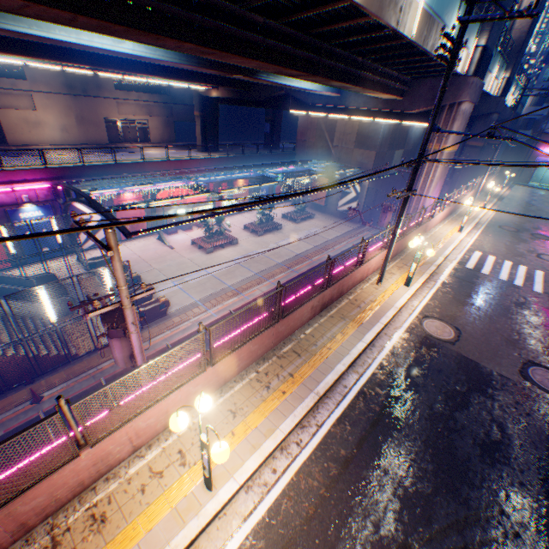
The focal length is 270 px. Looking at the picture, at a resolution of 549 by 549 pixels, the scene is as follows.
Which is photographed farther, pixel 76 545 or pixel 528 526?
pixel 528 526

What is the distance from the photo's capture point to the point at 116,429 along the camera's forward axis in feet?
16.3

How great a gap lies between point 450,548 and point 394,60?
20183 millimetres

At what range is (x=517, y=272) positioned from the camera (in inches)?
595

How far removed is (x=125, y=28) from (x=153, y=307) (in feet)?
44.8

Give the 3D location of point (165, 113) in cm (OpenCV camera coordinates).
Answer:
(-1777, -2613, 4459)

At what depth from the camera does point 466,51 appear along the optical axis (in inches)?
672

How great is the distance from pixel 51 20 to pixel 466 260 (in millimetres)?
19961

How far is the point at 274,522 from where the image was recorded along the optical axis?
505 cm

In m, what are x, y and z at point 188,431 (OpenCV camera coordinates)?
(-1.92, 3.50, 6.11)

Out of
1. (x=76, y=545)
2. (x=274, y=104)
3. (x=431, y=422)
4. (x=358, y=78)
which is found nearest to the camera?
(x=76, y=545)

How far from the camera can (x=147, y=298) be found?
19062 mm

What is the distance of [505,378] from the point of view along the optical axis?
8484 millimetres

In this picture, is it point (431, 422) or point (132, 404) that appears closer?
point (132, 404)

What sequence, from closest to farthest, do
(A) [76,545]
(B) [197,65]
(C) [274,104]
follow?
(A) [76,545], (B) [197,65], (C) [274,104]

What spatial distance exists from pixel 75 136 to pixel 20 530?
46.0 metres

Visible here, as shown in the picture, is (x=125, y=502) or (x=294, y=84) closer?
(x=125, y=502)

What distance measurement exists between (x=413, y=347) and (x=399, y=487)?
4.60 metres

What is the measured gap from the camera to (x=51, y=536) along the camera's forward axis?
14.8 feet

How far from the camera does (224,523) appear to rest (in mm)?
4973

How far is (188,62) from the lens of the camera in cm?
1377

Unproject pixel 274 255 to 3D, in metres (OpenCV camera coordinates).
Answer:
(0.04, -1.92, 27.30)

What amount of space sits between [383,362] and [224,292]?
14518 mm
